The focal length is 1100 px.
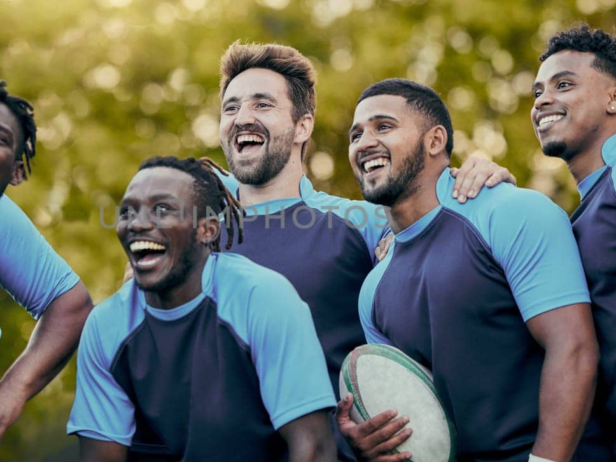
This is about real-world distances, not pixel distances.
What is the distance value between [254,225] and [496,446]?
191 cm

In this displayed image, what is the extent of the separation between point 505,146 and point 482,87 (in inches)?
39.8

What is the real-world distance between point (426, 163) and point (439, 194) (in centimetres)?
21

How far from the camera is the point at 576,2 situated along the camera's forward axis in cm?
1763

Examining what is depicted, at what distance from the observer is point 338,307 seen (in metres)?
6.18

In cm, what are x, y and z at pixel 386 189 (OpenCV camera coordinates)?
(42, -22, 597)

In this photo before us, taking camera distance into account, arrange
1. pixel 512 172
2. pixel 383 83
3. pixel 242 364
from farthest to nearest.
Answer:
pixel 512 172, pixel 383 83, pixel 242 364

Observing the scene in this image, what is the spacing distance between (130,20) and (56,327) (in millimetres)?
12406

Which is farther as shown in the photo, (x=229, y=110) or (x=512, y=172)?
(x=512, y=172)

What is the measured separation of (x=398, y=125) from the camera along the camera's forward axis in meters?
6.09

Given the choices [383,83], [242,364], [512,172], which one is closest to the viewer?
[242,364]

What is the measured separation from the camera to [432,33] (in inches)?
691

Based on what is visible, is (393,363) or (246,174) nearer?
(393,363)

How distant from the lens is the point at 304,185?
6.77 meters

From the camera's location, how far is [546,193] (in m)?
16.9

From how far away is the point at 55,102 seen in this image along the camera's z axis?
17495 millimetres

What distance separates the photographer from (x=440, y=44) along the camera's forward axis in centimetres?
1750

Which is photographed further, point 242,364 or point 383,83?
point 383,83

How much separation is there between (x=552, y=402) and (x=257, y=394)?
1392 mm

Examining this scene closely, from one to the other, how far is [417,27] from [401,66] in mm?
1003

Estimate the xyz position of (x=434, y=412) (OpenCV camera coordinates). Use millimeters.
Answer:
(634, 914, 5585)

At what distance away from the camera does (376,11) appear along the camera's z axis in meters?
18.1

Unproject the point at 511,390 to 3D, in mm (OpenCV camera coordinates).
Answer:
(1009, 793, 5542)
